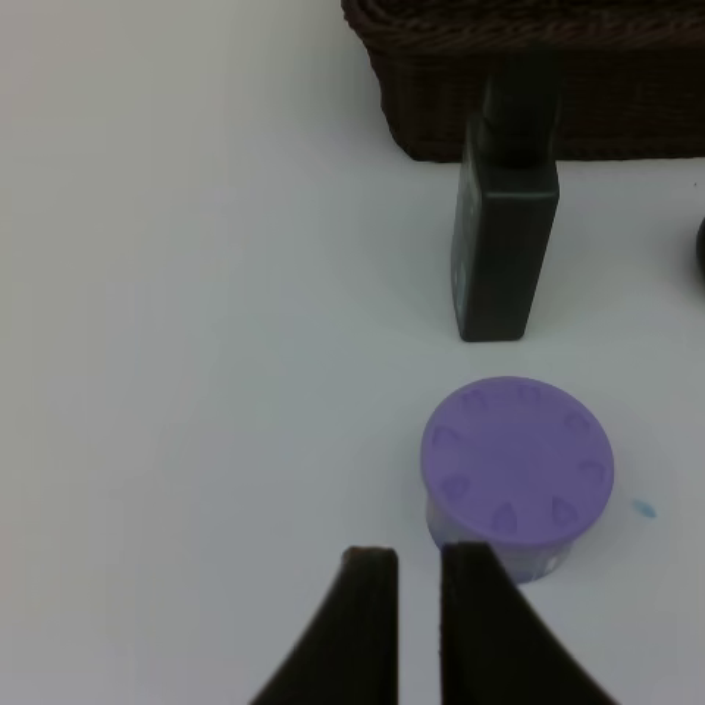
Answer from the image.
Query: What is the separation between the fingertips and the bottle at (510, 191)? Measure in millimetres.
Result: Looks like 267 mm.
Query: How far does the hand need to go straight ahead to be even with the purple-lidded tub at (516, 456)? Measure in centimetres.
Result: The purple-lidded tub at (516, 456) is 20.6 cm ahead.
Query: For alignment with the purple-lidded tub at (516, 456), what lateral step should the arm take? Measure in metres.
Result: 0.045 m to the right, more or less.
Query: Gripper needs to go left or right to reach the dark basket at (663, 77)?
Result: That's right.
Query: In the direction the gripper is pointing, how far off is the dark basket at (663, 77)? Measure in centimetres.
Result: About 38.0 cm along the axis.
